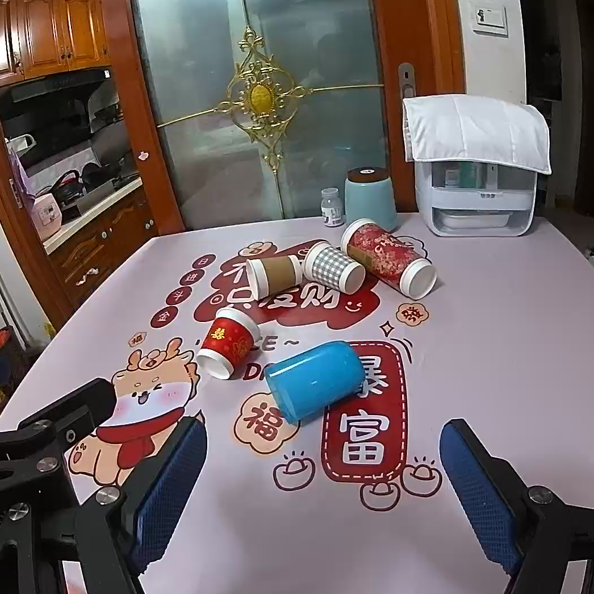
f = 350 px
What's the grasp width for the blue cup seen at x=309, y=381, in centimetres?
about 6.6 cm

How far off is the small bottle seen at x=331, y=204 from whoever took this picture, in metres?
about 0.780 m

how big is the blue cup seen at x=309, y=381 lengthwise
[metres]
about 0.106 m

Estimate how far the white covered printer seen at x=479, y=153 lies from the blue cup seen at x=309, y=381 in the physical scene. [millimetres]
about 530 mm

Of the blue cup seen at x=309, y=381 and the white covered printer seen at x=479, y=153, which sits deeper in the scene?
the white covered printer

